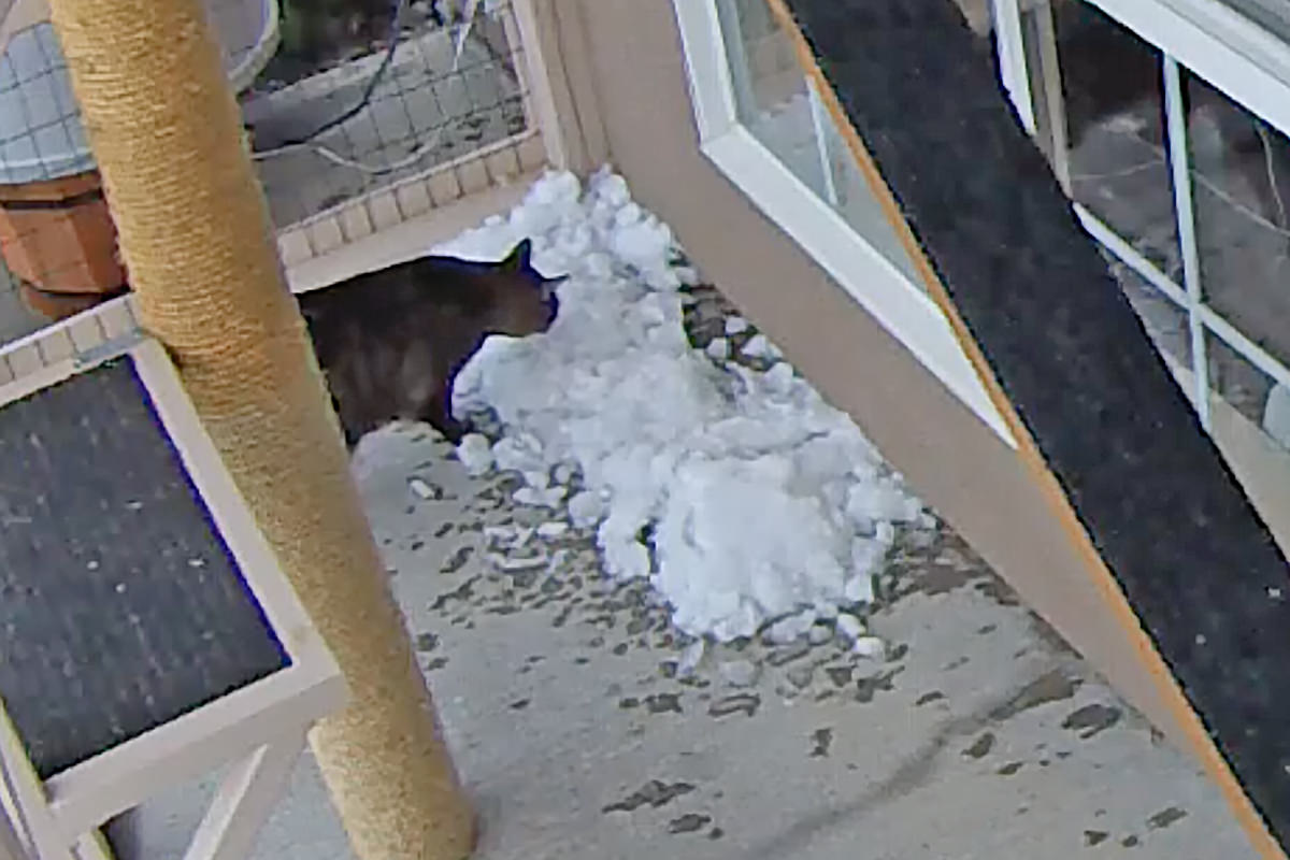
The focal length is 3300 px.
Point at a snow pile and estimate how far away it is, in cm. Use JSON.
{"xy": [671, 428], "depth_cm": 479.1}
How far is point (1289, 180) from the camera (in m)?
3.744
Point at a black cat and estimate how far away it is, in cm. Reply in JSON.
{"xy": [418, 333], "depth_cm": 487.8}
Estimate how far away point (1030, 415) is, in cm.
293.6
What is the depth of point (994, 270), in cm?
294.7
